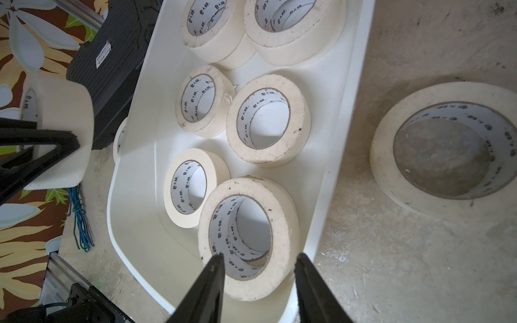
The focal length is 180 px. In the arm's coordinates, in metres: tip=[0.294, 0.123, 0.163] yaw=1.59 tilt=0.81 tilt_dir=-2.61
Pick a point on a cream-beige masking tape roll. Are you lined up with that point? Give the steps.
Cream-beige masking tape roll: at (252, 281)
Where the gripper would land, going straight down: (314, 230)
Gap right in the image ~ -0.048 m
Gap up in the image ~ -0.040 m
Image right, in the arm's axes = (cos(yaw), sin(yaw)) = (cos(1.59), sin(1.59)) = (-0.019, 1.000)
Image up, in the arm's axes = (-sin(yaw), cos(yaw)) = (-1.000, -0.019)
Move = gap right * image right + gap up * image up = -0.048 * (-0.019, 1.000) + (-0.040) * (-1.000, -0.019) = (0.041, -0.047) m
Target = tip + move = (0.294, 0.123) + (0.041, -0.047) = (0.335, 0.076) m
Distance to move = sqrt(0.041**2 + (-0.047)**2) = 0.062 m
Lined up (within 0.02 m)? 0.062 >= 0.02, so no
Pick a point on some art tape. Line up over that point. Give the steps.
Art tape: at (421, 106)
Where the gripper would land, going straight down: (314, 230)
Gap right in the image ~ 0.112 m
Gap up in the image ~ 0.113 m
Image right, in the arm's axes = (cos(yaw), sin(yaw)) = (cos(1.59), sin(1.59)) = (-0.019, 1.000)
Image up, in the arm's axes = (-sin(yaw), cos(yaw)) = (-1.000, -0.019)
Move = gap right * image right + gap up * image up = 0.112 * (-0.019, 1.000) + 0.113 * (-1.000, -0.019) = (-0.115, 0.110) m
Target = tip + move = (0.294, 0.123) + (-0.115, 0.110) = (0.179, 0.233) m
Distance to move = sqrt((-0.115)**2 + 0.110**2) = 0.159 m
Lined up before the move (within 0.02 m)? 0.159 >= 0.02, so no
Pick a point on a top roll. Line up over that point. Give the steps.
Top roll: at (291, 29)
Where the gripper would land, going straight down: (314, 230)
Gap right in the image ~ 0.004 m
Gap up in the image ~ 0.207 m
Image right, in the arm's axes = (cos(yaw), sin(yaw)) = (cos(1.59), sin(1.59)) = (-0.019, 1.000)
Image up, in the arm's axes = (-sin(yaw), cos(yaw)) = (-1.000, -0.019)
Move = gap right * image right + gap up * image up = 0.004 * (-0.019, 1.000) + 0.207 * (-1.000, -0.019) = (-0.207, 0.000) m
Target = tip + move = (0.294, 0.123) + (-0.207, 0.000) = (0.087, 0.123) m
Distance to move = sqrt((-0.207)**2 + 0.000**2) = 0.207 m
Lined up before the move (within 0.02 m)? 0.207 >= 0.02, so no
